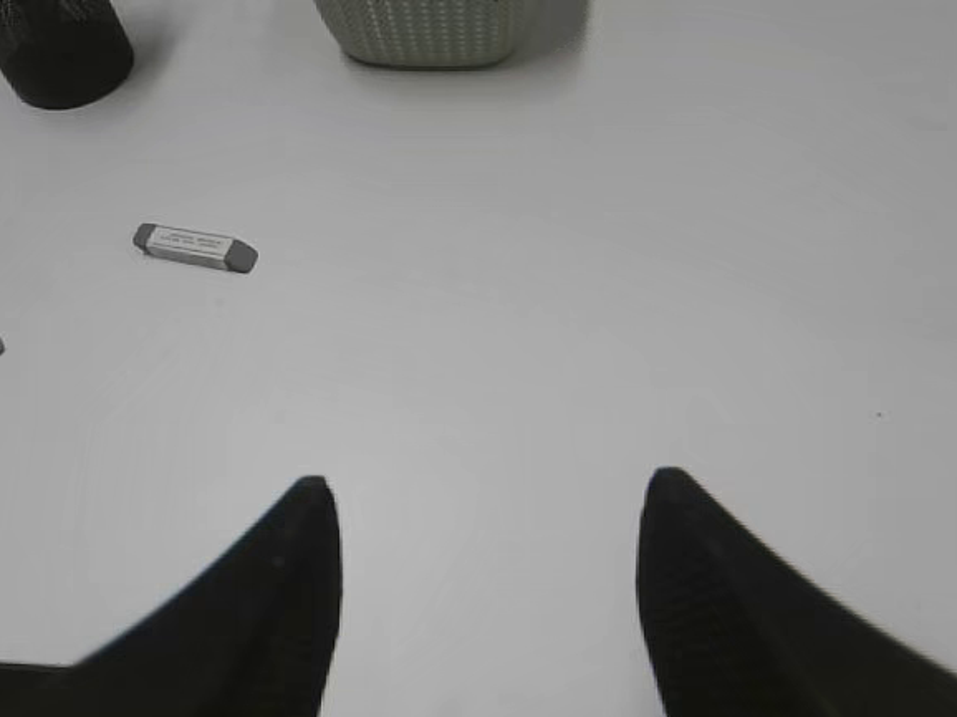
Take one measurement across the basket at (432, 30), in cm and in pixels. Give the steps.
Actual span ~ 11.8 cm
Edges: (331, 35), (522, 35)
Span in the image = 522 - 331 = 191 px
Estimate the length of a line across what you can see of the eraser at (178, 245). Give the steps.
Actual span ~ 6.7 cm
Edges: (133, 238), (257, 258)
Span in the image = sqrt((257 - 133)**2 + (258 - 238)**2) = 126 px
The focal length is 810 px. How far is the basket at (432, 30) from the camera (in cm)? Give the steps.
Distance = focal length * actual span / span in the image = 810 * 11.8 / 191 = 50.0 cm
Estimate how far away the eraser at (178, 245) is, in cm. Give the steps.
Distance = focal length * actual span / span in the image = 810 * 6.7 / 126 = 43.1 cm
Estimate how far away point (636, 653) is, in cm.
33.4
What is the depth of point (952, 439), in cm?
37.6
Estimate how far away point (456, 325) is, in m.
0.419
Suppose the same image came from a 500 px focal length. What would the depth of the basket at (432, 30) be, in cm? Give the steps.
Distance = focal length * actual span / span in the image = 500 * 11.8 / 191 = 30.9 cm
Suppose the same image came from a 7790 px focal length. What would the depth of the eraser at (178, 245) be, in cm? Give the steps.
Distance = focal length * actual span / span in the image = 7790 * 6.7 / 126 = 414.2 cm
